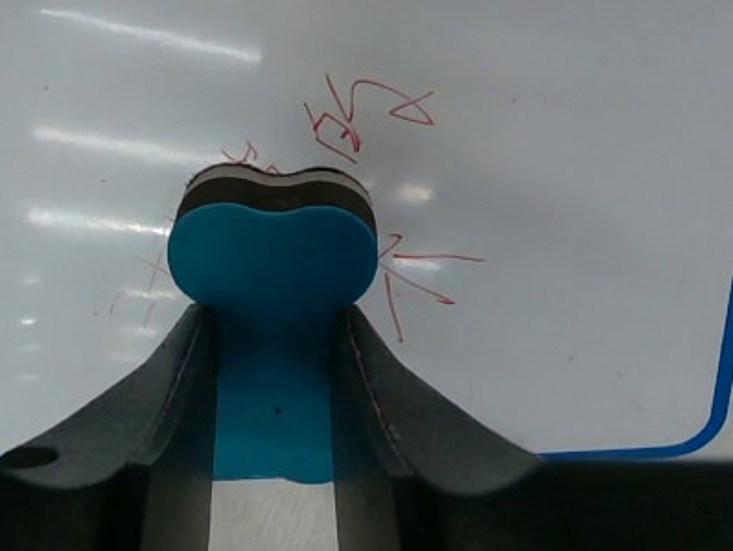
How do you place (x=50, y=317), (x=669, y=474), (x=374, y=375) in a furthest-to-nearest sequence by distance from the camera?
(x=50, y=317), (x=374, y=375), (x=669, y=474)

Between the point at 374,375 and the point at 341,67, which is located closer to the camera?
the point at 374,375

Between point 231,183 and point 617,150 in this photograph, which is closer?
point 231,183

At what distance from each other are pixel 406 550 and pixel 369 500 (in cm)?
2.3

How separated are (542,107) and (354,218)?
0.419 feet

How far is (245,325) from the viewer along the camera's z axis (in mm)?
142

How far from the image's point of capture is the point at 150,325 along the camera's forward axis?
270mm

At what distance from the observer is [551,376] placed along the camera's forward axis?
0.290 m

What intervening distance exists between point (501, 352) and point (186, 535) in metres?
0.204

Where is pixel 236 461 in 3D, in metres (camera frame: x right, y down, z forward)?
(-0.029, 0.042, 0.161)

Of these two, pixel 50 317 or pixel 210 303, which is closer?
pixel 210 303

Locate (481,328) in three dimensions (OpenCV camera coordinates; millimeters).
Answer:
(42, 20, 278)

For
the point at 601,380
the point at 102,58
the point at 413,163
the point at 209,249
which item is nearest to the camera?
the point at 209,249

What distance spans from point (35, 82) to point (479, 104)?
0.146 meters

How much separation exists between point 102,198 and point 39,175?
0.075 feet

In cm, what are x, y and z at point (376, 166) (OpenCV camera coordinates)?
(0.3, -3.7, 24.5)

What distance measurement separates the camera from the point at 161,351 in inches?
4.43

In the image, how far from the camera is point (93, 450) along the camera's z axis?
0.075 m

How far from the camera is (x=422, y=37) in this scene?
225mm

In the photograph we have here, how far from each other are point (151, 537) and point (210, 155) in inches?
7.32

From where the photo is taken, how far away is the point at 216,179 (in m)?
0.140

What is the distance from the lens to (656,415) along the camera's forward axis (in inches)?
11.87

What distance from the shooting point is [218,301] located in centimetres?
13.9
